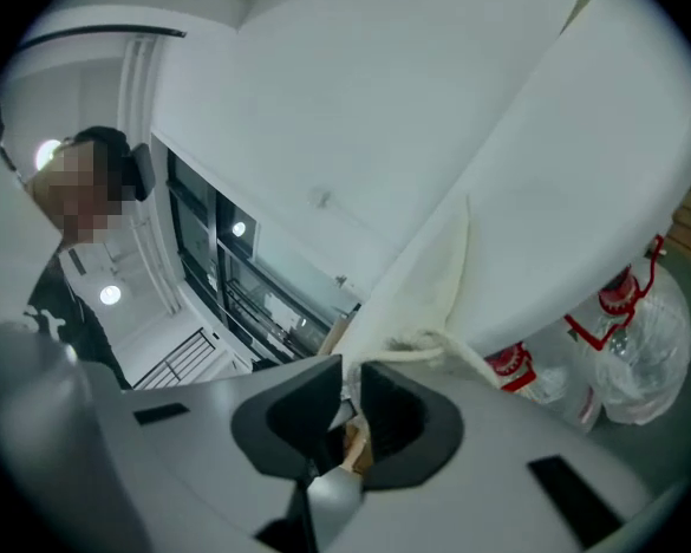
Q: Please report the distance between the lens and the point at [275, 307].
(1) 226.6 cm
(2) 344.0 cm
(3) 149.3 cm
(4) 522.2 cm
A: 1
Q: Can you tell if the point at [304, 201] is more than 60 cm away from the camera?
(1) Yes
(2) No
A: 1
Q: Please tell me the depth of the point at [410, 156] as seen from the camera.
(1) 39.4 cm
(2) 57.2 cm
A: 2
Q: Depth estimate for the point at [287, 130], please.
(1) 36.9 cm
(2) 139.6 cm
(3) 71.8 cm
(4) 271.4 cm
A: 3
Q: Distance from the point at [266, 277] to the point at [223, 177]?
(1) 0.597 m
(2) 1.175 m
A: 2
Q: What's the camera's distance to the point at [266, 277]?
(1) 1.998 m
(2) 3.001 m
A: 1
